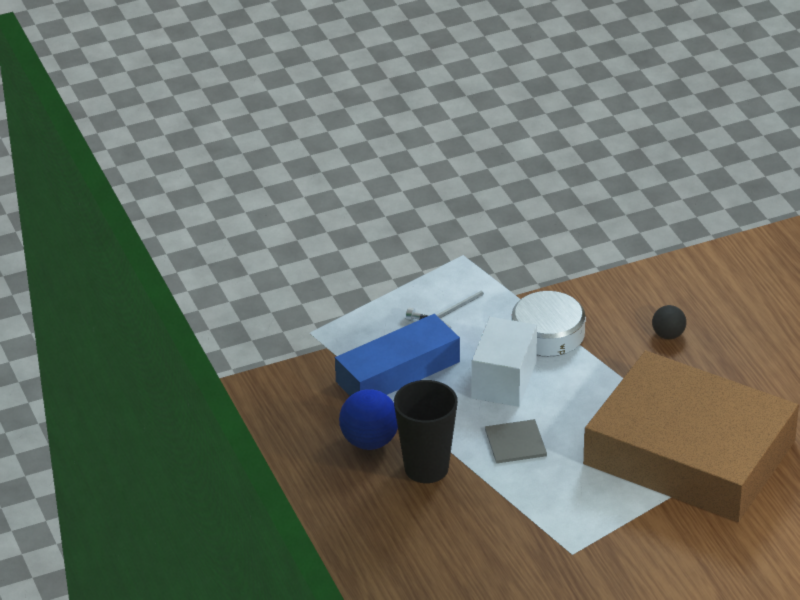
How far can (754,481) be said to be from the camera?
301.7cm

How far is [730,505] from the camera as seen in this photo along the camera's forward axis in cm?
300.5

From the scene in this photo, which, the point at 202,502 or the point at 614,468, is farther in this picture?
the point at 614,468

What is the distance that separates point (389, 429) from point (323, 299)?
124.6cm

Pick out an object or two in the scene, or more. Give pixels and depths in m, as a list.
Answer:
- block (399,357): 3.176 m
- can (552,321): 3.224 m

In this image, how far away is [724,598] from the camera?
2.928 metres

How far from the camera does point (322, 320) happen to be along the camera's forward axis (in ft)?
14.022

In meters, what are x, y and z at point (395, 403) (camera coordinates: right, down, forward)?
(-0.005, 0.112, 3.023)

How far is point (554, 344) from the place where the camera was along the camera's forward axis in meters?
3.213

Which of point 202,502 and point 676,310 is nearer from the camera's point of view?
point 202,502

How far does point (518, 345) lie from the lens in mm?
3158

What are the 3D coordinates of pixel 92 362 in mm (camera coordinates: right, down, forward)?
(-307, 62, 2801)

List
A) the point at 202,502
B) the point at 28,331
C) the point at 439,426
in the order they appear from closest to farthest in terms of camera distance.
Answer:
the point at 202,502 → the point at 439,426 → the point at 28,331

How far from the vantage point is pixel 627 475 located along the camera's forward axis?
10.044 ft

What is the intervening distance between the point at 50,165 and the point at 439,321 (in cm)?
64.1

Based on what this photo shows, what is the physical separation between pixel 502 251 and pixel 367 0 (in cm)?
74.8

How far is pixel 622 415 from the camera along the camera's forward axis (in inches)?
120.75

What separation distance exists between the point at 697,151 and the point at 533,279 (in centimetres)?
43.1
